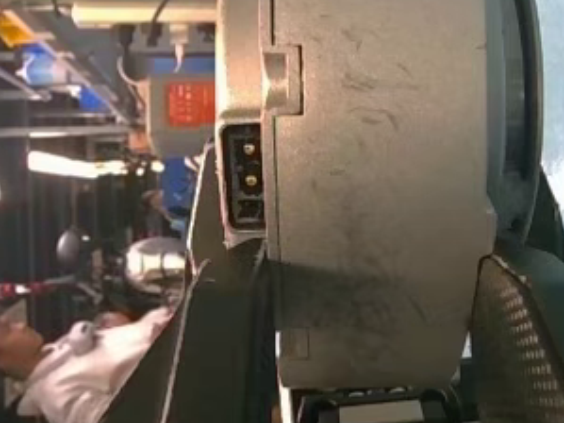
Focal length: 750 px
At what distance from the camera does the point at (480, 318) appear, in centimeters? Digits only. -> 9
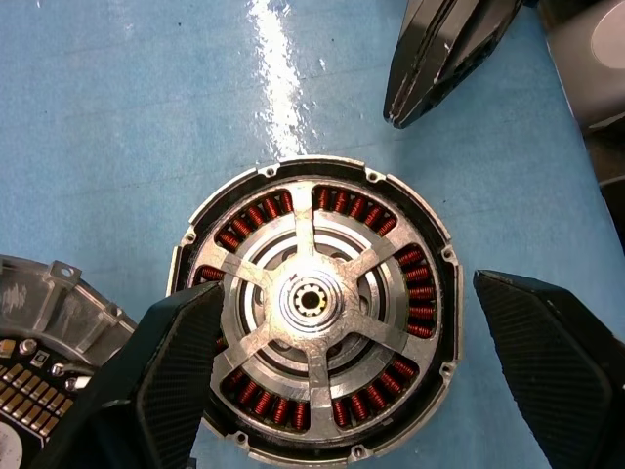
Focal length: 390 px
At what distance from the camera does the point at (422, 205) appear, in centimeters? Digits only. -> 12
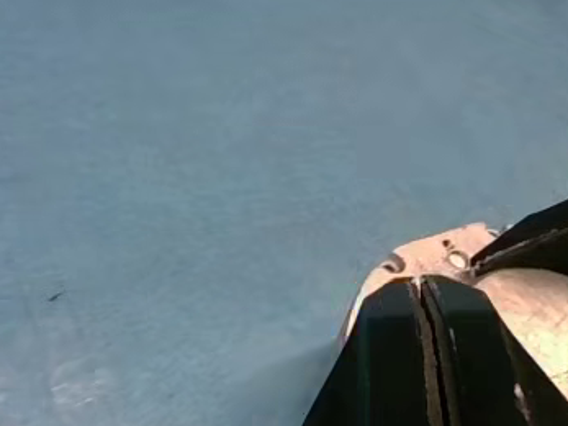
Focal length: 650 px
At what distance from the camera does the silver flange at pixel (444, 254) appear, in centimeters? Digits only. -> 15
